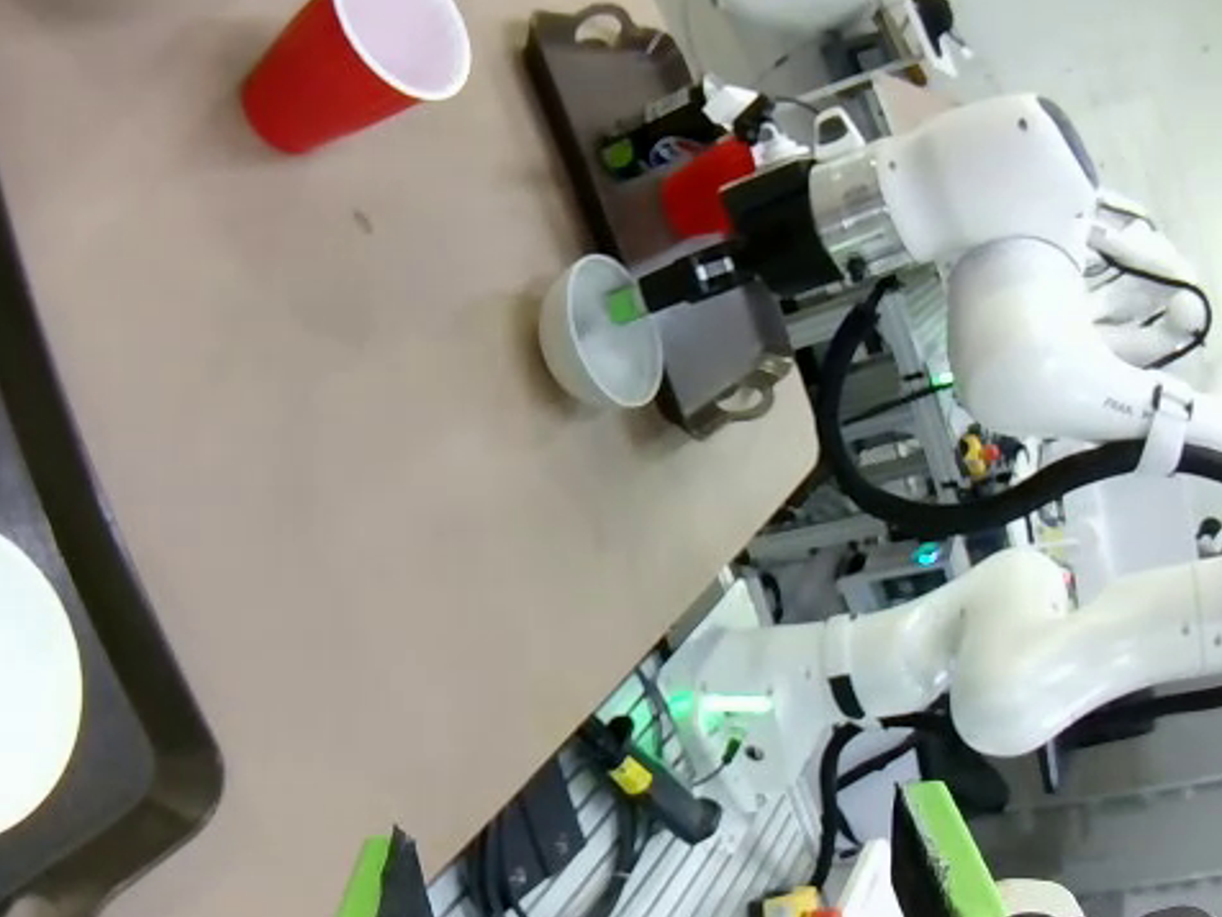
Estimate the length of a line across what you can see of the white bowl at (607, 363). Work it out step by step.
Physical size ≈ 11.5 cm
Edges: (565, 273), (632, 406)
Apparent size = √((632 − 565)² + (406 − 273)²) = 149 px
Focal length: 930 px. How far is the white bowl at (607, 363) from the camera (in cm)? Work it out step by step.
Distance from the camera = focal length × physical size ÷ apparent size = 930 × 11.5 ÷ 149 = 71.8 cm
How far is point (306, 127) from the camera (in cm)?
48.5
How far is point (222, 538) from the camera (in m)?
0.459
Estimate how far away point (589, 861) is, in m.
0.903
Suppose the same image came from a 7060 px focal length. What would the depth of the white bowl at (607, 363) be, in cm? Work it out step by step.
Distance from the camera = focal length × physical size ÷ apparent size = 7060 × 11.5 ÷ 149 = 544.9 cm
